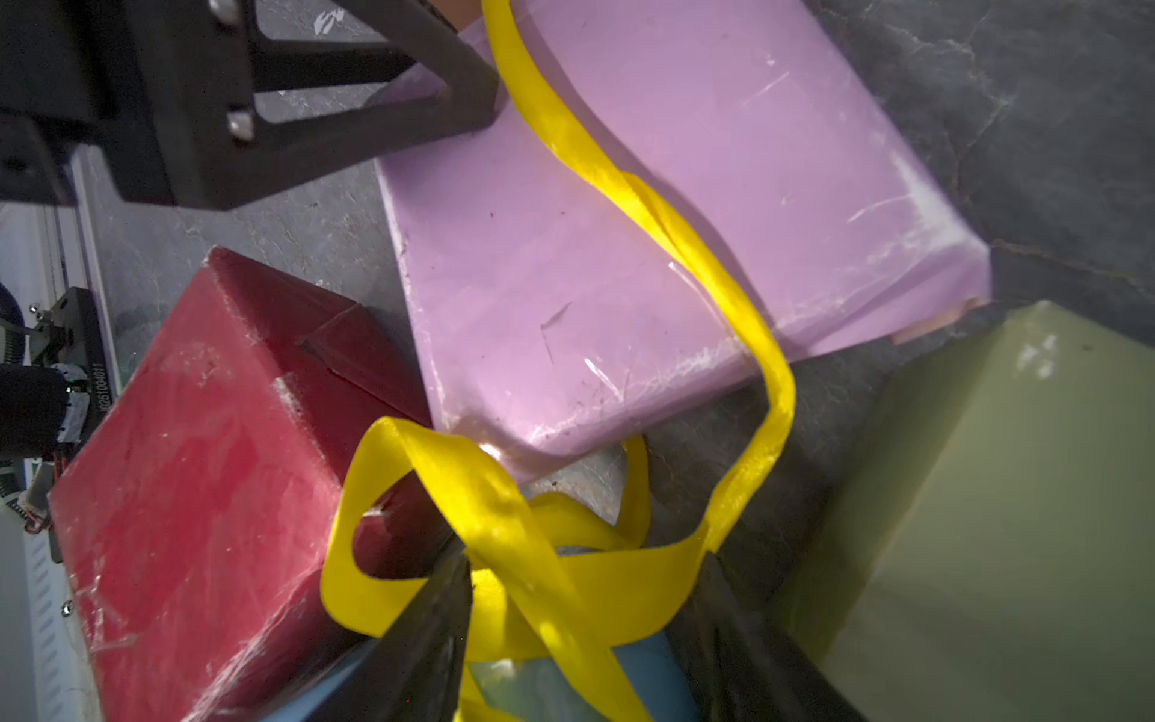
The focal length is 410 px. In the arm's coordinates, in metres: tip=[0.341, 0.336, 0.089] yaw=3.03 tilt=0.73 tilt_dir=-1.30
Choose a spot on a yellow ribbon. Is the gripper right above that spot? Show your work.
Yellow ribbon: pixel (563, 607)
Spot straight below the gripper: (582, 581)
Gap right in the image ≈ -0.002 m
Gap up in the image ≈ -0.002 m
Image right, in the arm's axes = (cos(yaw), sin(yaw)) = (cos(3.03), sin(3.03)) = (-0.994, 0.111)
Image up, in the arm's axes = (-sin(yaw), cos(yaw)) = (-0.111, -0.994)
Move = gap right * image right + gap up * image up = -0.002 * (-0.994, 0.111) + (-0.002) * (-0.111, -0.994) = (0.002, 0.002) m
Target = tip + move = (0.341, 0.336) + (0.002, 0.002) = (0.343, 0.338) m
Distance to move = sqrt(0.002^2 + 0.002^2) = 0.003 m
Lined up (within 0.02 m)? 0.003 < 0.02, so yes
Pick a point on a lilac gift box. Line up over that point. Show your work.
Lilac gift box: pixel (575, 339)
Spot straight below the gripper: (582, 581)
Gap right in the image ≈ -0.001 m
Gap up in the image ≈ 0.054 m
Image right, in the arm's axes = (cos(yaw), sin(yaw)) = (cos(3.03), sin(3.03)) = (-0.994, 0.111)
Image up, in the arm's axes = (-sin(yaw), cos(yaw)) = (-0.111, -0.994)
Move = gap right * image right + gap up * image up = -0.001 * (-0.994, 0.111) + 0.054 * (-0.111, -0.994) = (-0.005, -0.054) m
Target = tip + move = (0.341, 0.336) + (-0.005, -0.054) = (0.336, 0.282) m
Distance to move = sqrt((-0.005)^2 + (-0.054)^2) = 0.054 m
Lined up already (within 0.02 m)? 0.054 >= 0.02, so no
